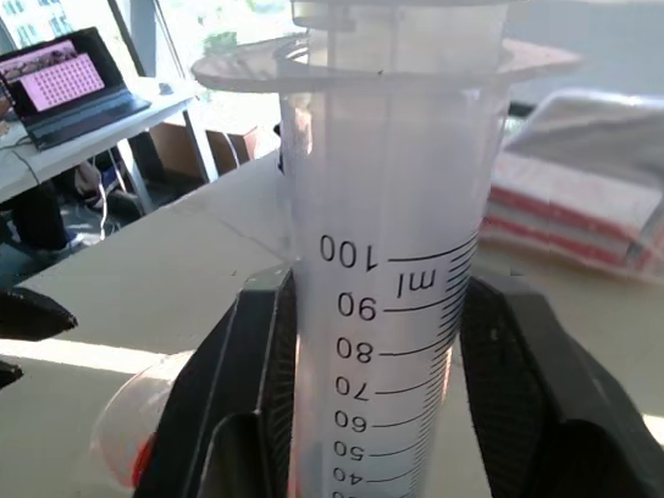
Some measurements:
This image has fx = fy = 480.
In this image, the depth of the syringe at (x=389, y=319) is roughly 8.4 cm.
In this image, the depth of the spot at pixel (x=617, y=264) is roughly 41.2 cm.
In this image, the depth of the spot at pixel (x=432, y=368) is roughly 9.4 cm.
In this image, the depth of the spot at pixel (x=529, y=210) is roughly 45.5 cm.
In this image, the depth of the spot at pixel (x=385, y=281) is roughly 8.0 cm.
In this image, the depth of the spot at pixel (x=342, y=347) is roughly 8.9 cm.
